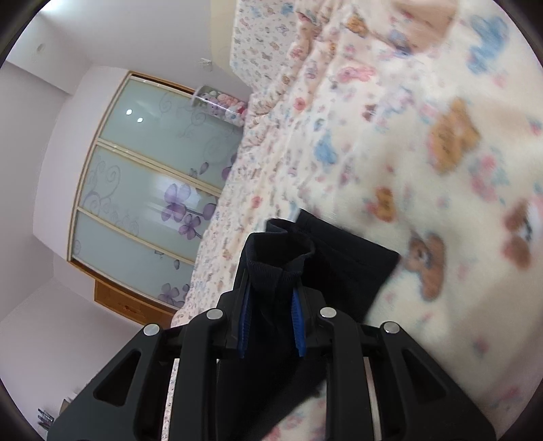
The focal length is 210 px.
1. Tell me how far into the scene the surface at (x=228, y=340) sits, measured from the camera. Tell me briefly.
66 mm or so.
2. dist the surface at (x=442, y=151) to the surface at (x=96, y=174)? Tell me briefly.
Best guess: 2731 mm.
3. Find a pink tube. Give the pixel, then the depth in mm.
I don't see the pink tube anywhere in the frame.
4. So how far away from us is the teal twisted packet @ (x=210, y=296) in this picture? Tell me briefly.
There isn't a teal twisted packet in this view.
